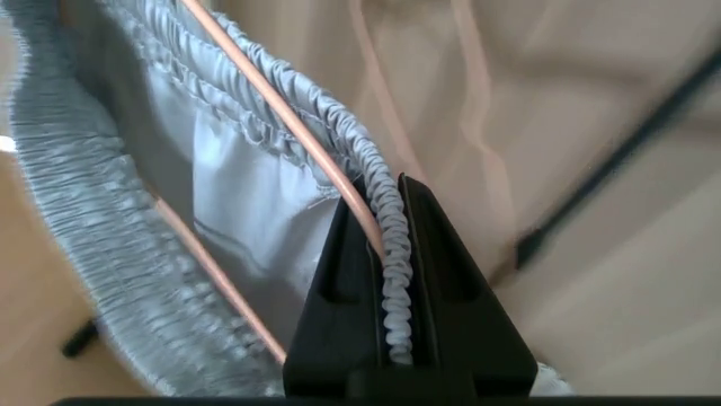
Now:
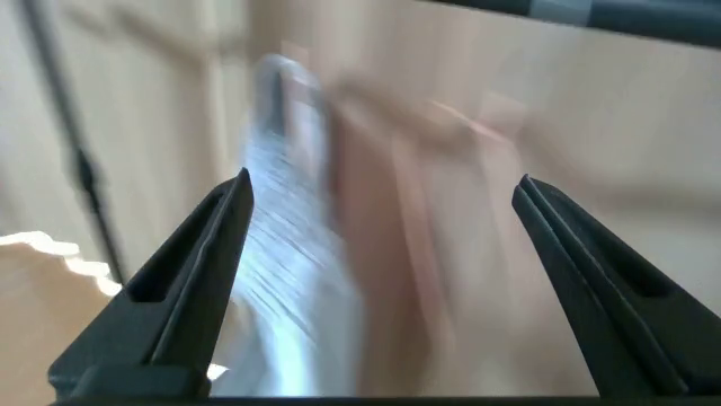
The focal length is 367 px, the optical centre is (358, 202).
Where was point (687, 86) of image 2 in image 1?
out of view
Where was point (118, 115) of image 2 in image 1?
out of view
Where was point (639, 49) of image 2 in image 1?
out of view
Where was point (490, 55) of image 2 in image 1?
out of view
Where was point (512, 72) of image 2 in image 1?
out of view
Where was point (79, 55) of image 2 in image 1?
out of view
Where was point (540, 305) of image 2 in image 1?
[452, 161]
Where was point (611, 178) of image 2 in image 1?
[518, 43]
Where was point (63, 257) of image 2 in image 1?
out of view
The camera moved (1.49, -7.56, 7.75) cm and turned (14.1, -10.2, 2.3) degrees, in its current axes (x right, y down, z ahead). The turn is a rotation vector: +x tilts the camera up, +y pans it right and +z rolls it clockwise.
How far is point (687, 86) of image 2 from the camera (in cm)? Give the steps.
Match in image 1: out of view, so can't triangulate
Depth ≈ 32.0 cm
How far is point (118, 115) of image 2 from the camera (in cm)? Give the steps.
Match in image 1: out of view, so can't triangulate
Depth ≈ 62.6 cm
